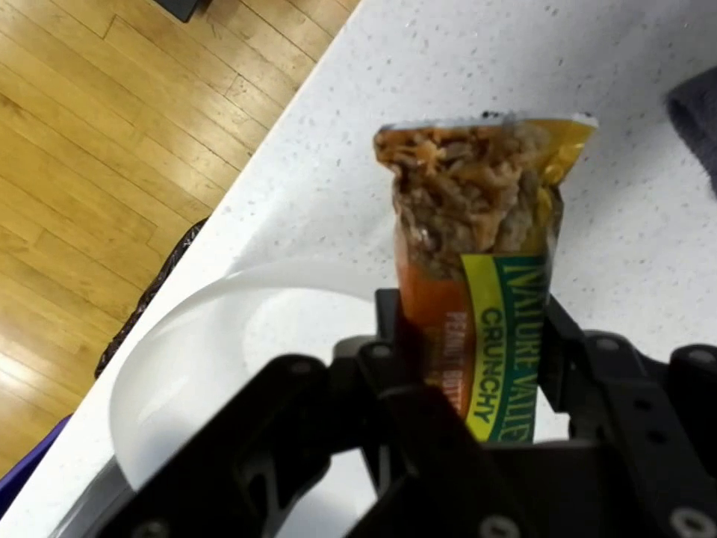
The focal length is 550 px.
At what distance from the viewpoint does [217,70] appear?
1102mm

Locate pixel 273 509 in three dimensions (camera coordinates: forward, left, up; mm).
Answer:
(103, 16, -45)

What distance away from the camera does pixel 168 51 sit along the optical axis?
109.2cm

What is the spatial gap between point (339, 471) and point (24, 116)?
1133 mm

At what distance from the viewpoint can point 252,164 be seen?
0.31 metres

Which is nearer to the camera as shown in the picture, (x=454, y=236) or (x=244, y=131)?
(x=454, y=236)

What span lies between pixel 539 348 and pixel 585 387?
0.03 metres

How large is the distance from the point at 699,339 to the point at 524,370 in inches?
10.49

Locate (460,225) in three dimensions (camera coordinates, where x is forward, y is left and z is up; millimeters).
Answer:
(130, -24, 10)

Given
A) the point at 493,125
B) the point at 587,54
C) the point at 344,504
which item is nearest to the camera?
the point at 493,125

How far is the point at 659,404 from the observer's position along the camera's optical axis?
3.88 inches

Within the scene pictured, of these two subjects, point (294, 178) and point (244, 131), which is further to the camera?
point (244, 131)

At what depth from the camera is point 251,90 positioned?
111.6 centimetres

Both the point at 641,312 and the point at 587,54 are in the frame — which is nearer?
the point at 587,54

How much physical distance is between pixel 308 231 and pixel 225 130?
0.90 metres

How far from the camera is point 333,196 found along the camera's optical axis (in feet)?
1.04

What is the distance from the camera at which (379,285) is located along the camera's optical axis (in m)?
0.33

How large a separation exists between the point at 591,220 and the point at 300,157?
168 mm

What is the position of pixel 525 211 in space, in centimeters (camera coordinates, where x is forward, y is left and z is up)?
(13.0, -4.0, 1.4)

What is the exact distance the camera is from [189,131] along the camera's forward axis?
115.8 cm

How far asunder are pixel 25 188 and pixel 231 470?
136.9 centimetres

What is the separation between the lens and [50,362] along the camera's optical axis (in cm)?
143.5

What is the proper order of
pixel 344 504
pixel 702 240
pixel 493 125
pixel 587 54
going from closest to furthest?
pixel 493 125
pixel 587 54
pixel 702 240
pixel 344 504
